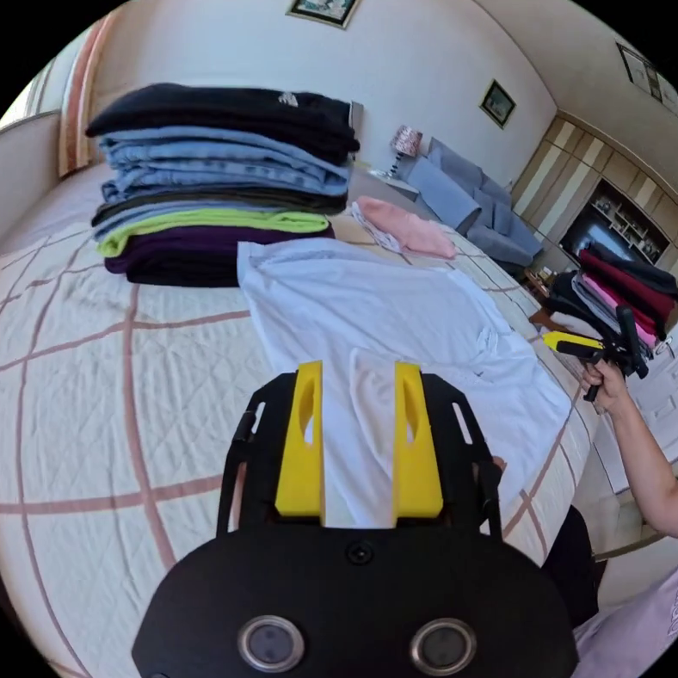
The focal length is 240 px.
- As seen in the photo, which lies farther from the camera: the surface at 512,239 or the surface at 418,254?
- I think the surface at 512,239.
- I'm trying to figure out how much farther back the surface at 531,189 is than the surface at 562,420. Any idea? Use mm.
- About 2052 mm further away.
- The surface at 452,246 is how far from the camera? Use mm.
- I'd estimate 675 mm.
- What's the distance to the surface at 294,335 from the camera position? Use mm.
- Depth: 300 mm.
- Looking at this photo, what's the depth of the surface at 144,363? Use mm.
- The depth is 215 mm.
